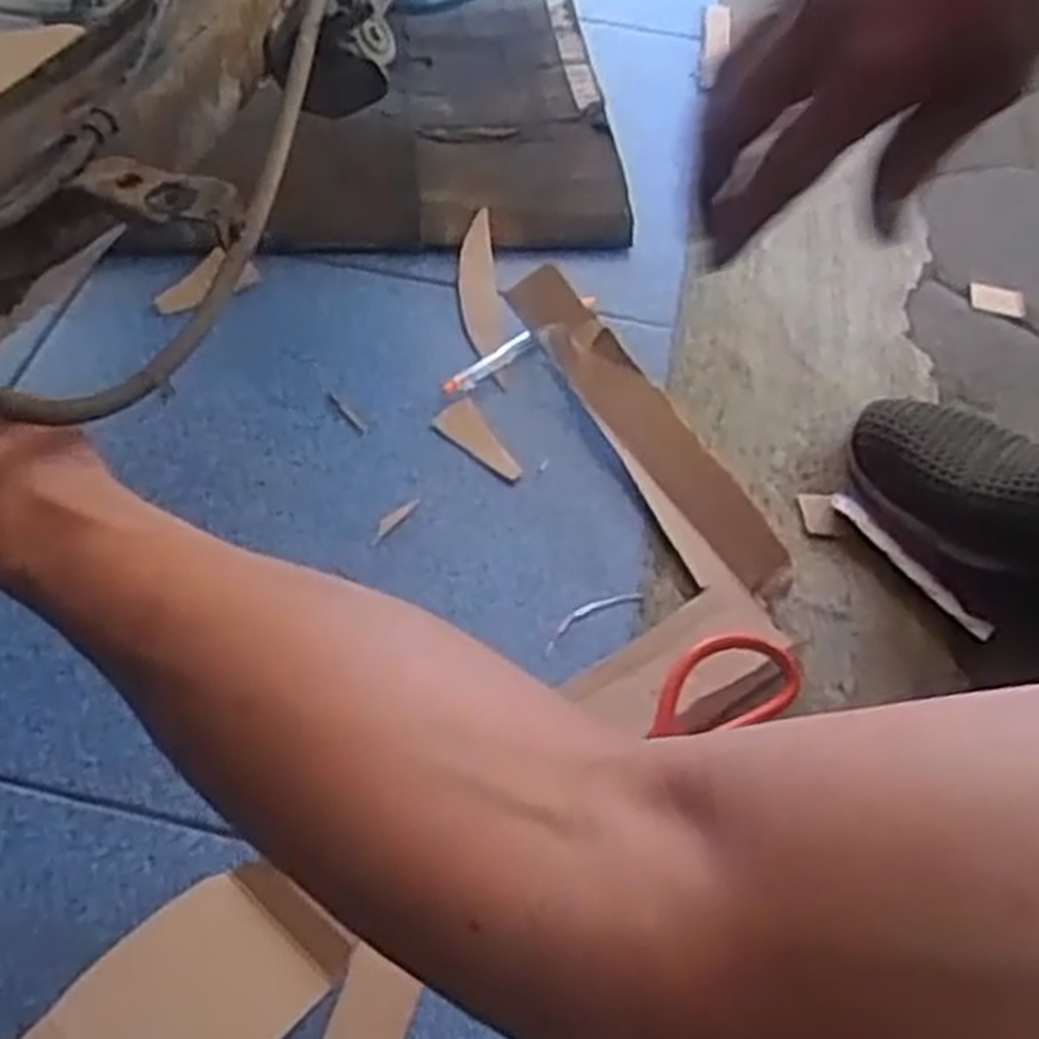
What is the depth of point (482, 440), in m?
0.664
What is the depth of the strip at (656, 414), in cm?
67.1
